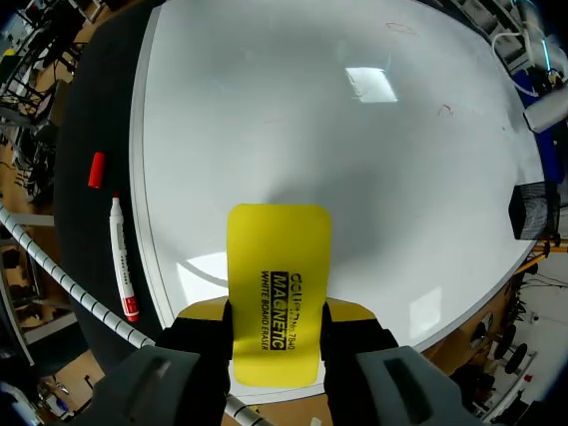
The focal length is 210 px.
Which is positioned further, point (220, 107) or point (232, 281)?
point (220, 107)

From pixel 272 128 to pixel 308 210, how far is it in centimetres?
10.5

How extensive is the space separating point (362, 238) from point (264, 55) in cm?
20.3

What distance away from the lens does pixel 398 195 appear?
0.173 metres

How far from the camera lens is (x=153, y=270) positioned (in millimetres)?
157

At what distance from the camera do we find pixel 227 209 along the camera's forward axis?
163 mm

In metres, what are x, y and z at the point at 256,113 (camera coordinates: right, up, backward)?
(-0.024, 0.087, -0.168)

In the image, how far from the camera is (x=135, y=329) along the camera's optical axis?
15.5 cm

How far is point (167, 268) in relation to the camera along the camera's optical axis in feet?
0.517

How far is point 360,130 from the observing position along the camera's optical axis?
17.3 centimetres

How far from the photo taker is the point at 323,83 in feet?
0.569

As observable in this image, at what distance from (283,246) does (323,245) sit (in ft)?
0.059

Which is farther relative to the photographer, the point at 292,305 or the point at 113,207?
the point at 113,207

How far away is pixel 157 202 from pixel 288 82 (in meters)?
0.163

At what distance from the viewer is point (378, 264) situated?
0.169 metres

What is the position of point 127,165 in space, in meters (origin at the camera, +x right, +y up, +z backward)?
(-0.154, 0.047, -0.162)

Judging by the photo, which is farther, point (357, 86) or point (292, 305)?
point (357, 86)

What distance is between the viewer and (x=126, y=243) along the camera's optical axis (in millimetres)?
160

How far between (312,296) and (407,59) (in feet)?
0.974

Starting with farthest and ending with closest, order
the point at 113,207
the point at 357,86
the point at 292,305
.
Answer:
1. the point at 357,86
2. the point at 113,207
3. the point at 292,305

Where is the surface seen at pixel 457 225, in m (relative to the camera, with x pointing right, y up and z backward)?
(0.196, -0.016, -0.177)

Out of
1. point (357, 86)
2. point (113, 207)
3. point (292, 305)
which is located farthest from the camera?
point (357, 86)

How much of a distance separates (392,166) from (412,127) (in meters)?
0.058
